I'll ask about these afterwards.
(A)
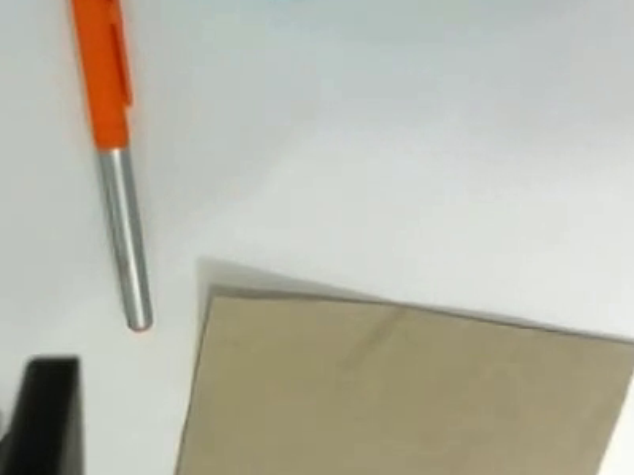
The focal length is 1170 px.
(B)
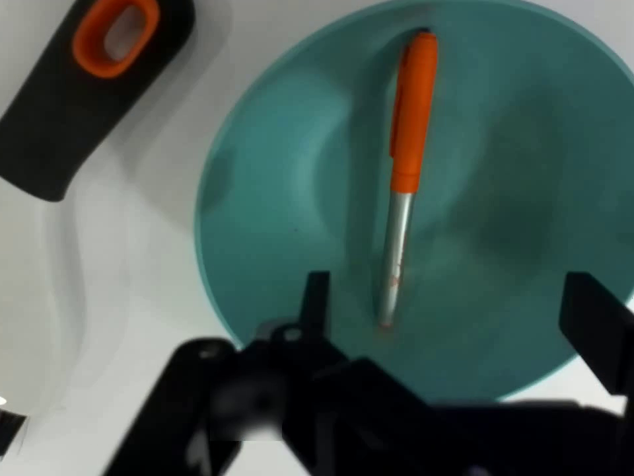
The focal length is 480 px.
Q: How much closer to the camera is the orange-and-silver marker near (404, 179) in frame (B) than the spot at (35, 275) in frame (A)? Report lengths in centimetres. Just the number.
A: 23.0
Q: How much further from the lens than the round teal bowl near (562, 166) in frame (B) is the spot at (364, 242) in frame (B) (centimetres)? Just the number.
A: 3.9
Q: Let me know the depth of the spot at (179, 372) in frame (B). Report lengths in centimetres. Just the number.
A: 10.5
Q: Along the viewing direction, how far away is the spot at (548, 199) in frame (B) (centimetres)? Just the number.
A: 22.4
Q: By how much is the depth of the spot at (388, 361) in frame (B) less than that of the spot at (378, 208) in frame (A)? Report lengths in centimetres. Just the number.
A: 20.3
